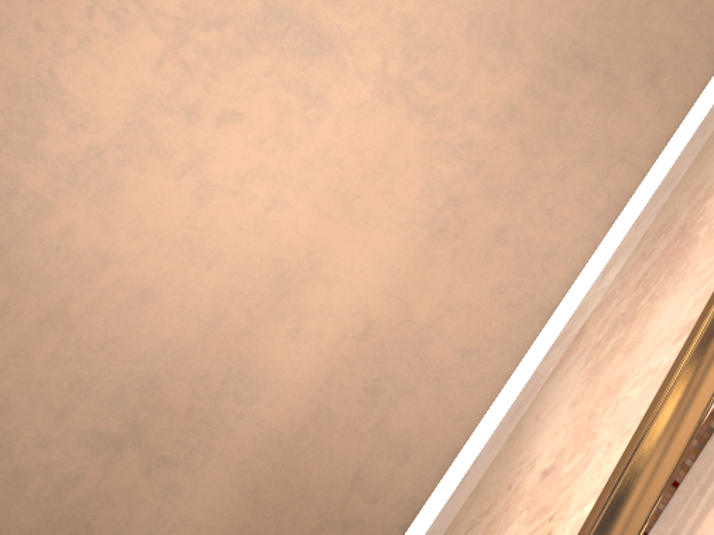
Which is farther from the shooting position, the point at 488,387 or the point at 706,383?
the point at 488,387

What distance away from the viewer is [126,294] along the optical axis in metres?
5.94

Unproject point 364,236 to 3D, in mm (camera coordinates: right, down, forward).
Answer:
(38, -144, 6127)

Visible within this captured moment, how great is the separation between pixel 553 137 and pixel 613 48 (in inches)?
22.1

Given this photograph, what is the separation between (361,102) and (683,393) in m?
3.81

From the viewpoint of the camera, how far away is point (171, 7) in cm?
625

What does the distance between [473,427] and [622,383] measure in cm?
192

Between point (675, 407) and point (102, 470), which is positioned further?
point (102, 470)

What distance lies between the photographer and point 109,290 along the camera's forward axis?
5936mm

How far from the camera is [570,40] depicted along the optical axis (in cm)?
646

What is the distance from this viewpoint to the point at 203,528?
18.9 feet

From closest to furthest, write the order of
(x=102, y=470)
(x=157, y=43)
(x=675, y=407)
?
(x=675, y=407), (x=102, y=470), (x=157, y=43)

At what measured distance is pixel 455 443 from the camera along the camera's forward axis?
597 cm

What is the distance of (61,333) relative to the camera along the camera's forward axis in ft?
19.2

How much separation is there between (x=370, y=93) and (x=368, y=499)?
6.50 ft

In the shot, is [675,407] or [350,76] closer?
[675,407]

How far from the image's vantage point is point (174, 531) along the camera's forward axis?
18.8 ft

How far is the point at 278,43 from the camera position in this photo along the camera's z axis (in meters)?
6.28

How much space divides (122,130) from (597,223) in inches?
93.0

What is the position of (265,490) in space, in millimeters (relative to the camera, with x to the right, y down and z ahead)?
(-433, 1053, 5820)

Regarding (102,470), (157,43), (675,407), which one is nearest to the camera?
(675,407)

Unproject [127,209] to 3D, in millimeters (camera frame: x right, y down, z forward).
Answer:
(-1088, -265, 6022)

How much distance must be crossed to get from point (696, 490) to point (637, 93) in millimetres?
3868
